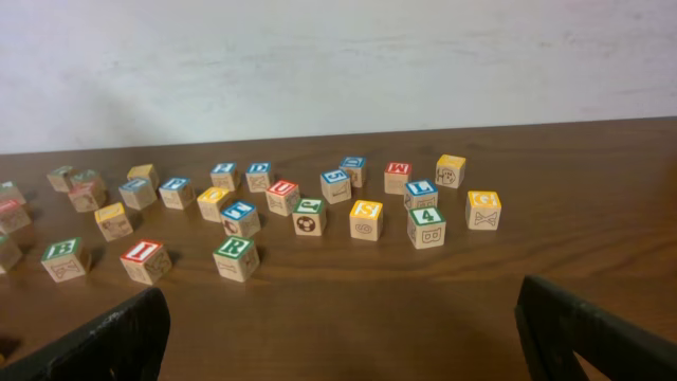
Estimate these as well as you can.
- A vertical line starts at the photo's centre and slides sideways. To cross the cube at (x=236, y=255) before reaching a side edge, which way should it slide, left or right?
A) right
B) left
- B
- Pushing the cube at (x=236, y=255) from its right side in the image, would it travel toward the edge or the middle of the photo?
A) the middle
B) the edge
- B
